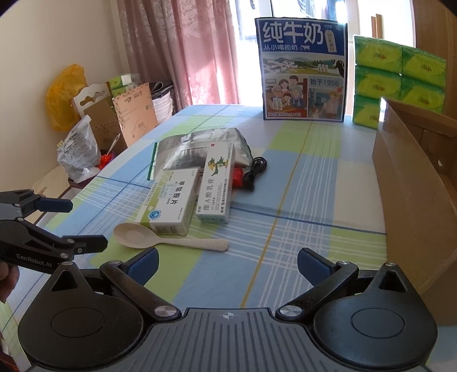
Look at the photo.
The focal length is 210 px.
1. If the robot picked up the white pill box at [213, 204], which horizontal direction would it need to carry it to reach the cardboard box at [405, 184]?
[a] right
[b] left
a
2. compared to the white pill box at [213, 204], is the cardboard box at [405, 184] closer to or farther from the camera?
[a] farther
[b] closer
b
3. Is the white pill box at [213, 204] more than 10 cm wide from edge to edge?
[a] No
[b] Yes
a
